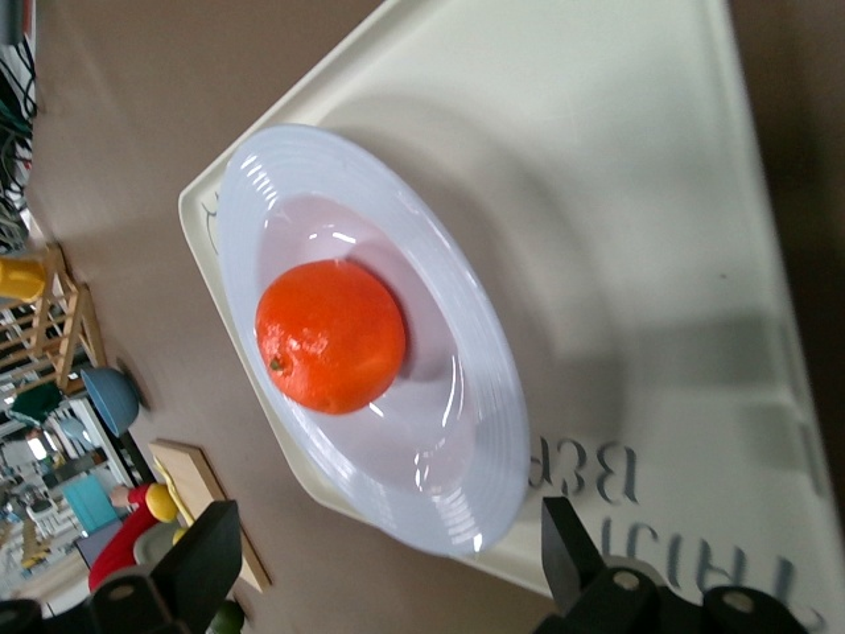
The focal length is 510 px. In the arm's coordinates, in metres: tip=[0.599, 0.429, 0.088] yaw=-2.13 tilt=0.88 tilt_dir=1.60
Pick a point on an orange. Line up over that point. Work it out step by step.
Orange: pixel (330, 326)
Where the gripper would land: (489, 426)
Offset right in the image: about -0.071 m
Offset up in the image: about 0.021 m
Image right, in the arm's axes = (cos(yaw), sin(yaw)) = (cos(-2.13), sin(-2.13)) = (-0.531, -0.848)
Image up, in the arm's axes = (-sin(yaw), cos(yaw)) = (0.848, -0.531)
Move = offset right * image right + offset up * image up = -0.071 * (-0.531, -0.848) + 0.021 * (0.848, -0.531) = (0.056, 0.049) m
Target = tip + move = (0.599, 0.429) + (0.056, 0.049) = (0.655, 0.478) m
Distance to move = sqrt(0.056^2 + 0.049^2) = 0.074 m
Lined up before moving (within 0.02 m)? 0.074 >= 0.02, so no
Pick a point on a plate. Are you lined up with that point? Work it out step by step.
Plate: pixel (429, 461)
Where the gripper would land: (489, 426)
Offset right in the image: about -0.049 m
Offset up in the image: about -0.069 m
Image right, in the arm's axes = (cos(yaw), sin(yaw)) = (cos(-2.13), sin(-2.13)) = (-0.531, -0.848)
Image up, in the arm's axes = (-sin(yaw), cos(yaw)) = (0.848, -0.531)
Move = offset right * image right + offset up * image up = -0.049 * (-0.531, -0.848) + (-0.069) * (0.848, -0.531) = (-0.032, 0.078) m
Target = tip + move = (0.599, 0.429) + (-0.032, 0.078) = (0.567, 0.507) m
Distance to move = sqrt((-0.032)^2 + 0.078^2) = 0.084 m
Lined up (within 0.02 m)? 0.084 >= 0.02, so no
